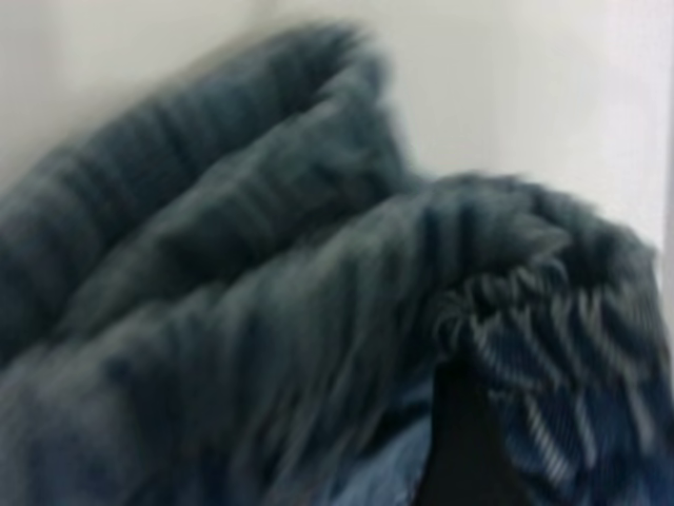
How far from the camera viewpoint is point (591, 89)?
144mm

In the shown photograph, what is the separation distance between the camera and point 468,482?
86 millimetres

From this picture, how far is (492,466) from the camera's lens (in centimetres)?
8.9
